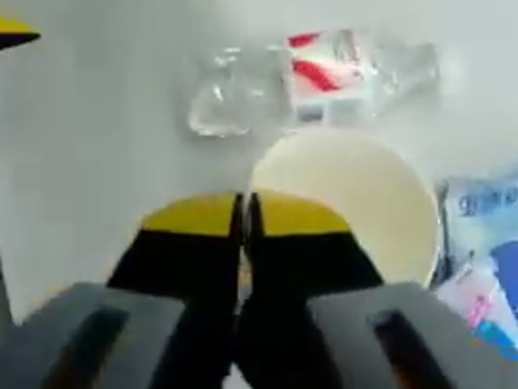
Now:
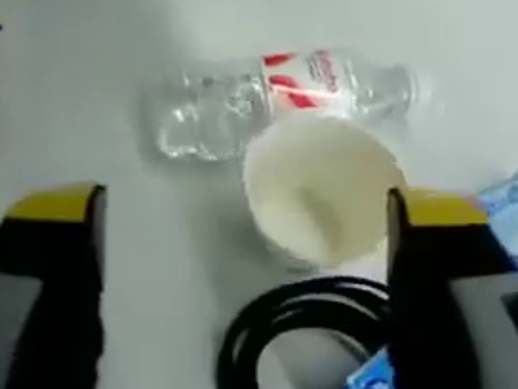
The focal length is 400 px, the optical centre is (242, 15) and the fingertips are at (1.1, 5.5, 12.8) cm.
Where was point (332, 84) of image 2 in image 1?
[356, 66]
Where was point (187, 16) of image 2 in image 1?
out of view
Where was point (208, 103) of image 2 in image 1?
[239, 81]
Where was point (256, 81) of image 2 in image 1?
[283, 58]
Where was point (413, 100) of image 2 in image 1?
[441, 78]
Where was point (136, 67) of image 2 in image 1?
[172, 48]
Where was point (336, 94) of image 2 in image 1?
[359, 76]
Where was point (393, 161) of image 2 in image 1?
[401, 162]
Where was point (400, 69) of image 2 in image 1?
[429, 46]
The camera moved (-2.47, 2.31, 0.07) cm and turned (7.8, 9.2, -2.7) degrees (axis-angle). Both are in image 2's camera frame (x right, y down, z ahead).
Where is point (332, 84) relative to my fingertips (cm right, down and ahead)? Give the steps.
Same point in image 1: (356, 66)
Lens distortion: small
With the camera's turn undone = (356, 66) rotated by (-7.8, -9.2, 2.7) degrees = (287, 124)
Shift in x = 287 - 332 = -45 px
Pixels from centre = 287 - 242 = 45 px
Depth = (focal length * move right - pixels from centre * move ahead) / shift = (400 * (-2.47) - 45 * 0.07) / (-45) = (-988 - 3.15) / (-45) = -991.15 / (-45) = 22.0 cm
Right of the camera ≈ 5.1 cm
Down from the camera ≈ 3.9 cm
From the fingertips = (right, down, depth) - fingertips = (5.1, 3.9, 22.0) - (1.1, 5.5, 12.8) = (4.0, -1.6, 9.2) cm
Between the fingers? no
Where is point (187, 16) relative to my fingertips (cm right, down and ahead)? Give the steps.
Same point in image 1: out of view, so can't triangulate
Depth by eye ≈ 32.9 cm
Right of the camera = (x - centre x) * depth / focal length = (187 - 242) * 32.9 / 400 = -4.5 cm
Down from the camera = (y - centre y) * depth / focal length = (16 - 15) * 32.9 / 400 = 0.1 cm
From the fingertips = (right, down, depth) - fingertips = (-4.5, 0.1, 32.9) - (1.1, 5.5, 12.8) = (-5.6, -5.4, 20.1) cm
Between the fingers? no
